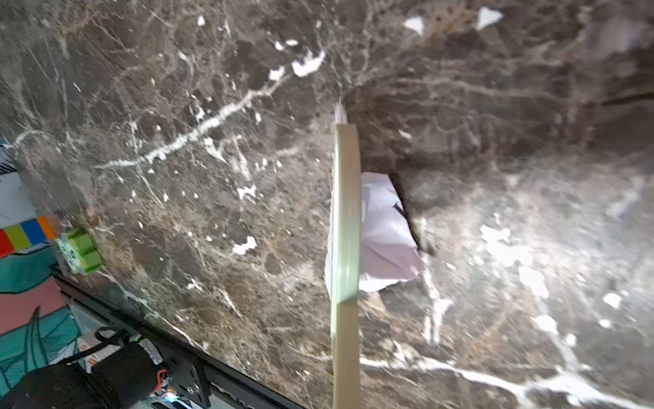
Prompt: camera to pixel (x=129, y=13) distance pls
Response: about 0.266 m

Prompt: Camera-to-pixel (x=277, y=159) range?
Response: about 0.225 m

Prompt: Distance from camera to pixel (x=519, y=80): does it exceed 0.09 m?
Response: yes

